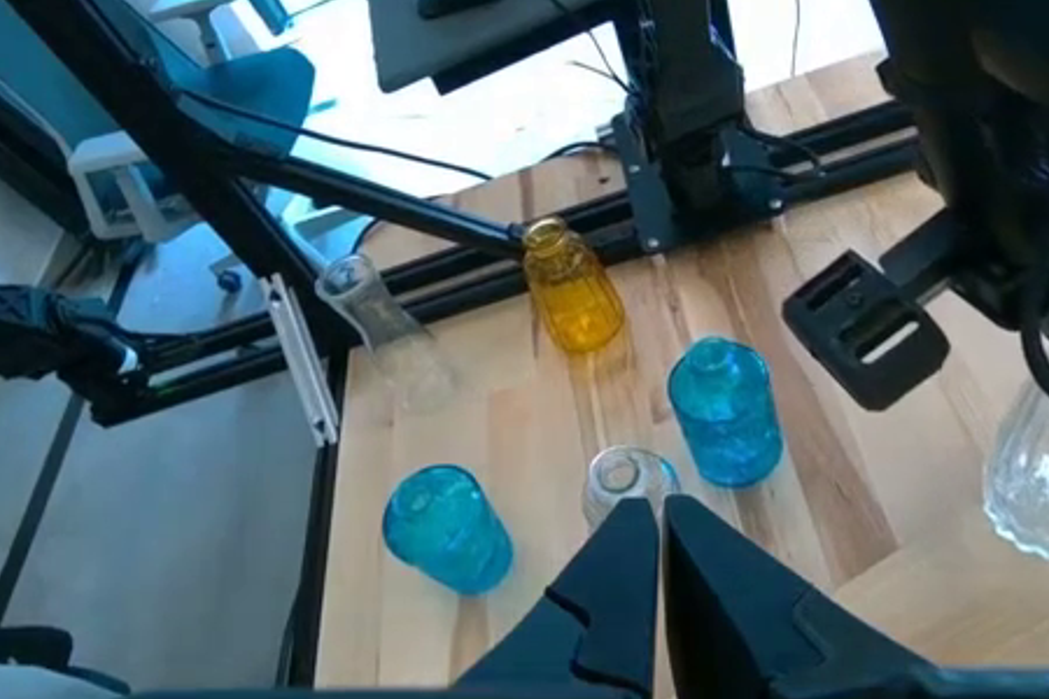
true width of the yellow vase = 0.06 m.
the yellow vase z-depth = 0.60 m.
